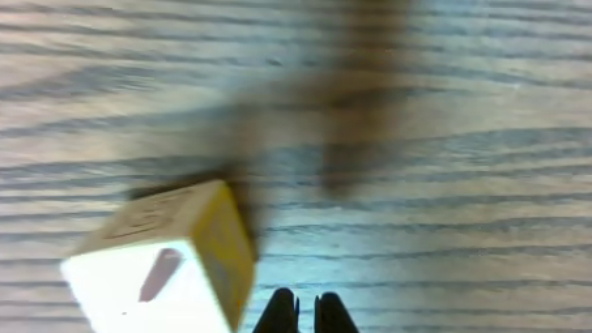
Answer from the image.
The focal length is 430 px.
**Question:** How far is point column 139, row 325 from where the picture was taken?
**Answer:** Estimated at 9.7 cm.

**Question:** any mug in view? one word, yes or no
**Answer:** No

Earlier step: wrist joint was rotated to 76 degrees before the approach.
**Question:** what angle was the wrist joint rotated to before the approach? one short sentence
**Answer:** The wrist joint was rotated to 76 degrees.

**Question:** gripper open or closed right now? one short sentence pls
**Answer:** The gripper looks slightly open, with a narrow gap between the two dark tips.

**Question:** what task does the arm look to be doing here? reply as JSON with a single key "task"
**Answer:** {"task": "manipulating a small block on a wood-grain surface"}

